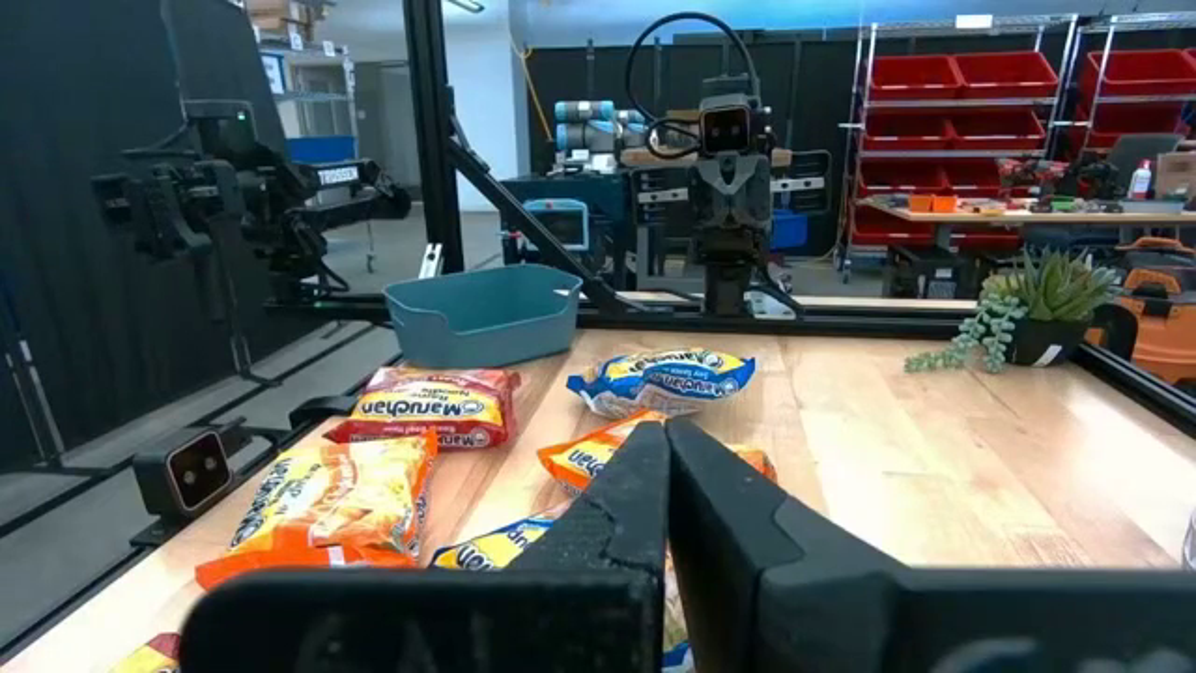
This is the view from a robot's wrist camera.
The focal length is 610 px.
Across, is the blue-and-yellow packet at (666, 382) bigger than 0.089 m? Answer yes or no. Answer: No
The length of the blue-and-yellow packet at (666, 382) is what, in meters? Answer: 0.161
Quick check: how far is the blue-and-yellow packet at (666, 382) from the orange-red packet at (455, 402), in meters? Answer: 0.170
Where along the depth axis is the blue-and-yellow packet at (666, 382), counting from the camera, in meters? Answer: 0.483
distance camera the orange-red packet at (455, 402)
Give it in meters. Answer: 0.485
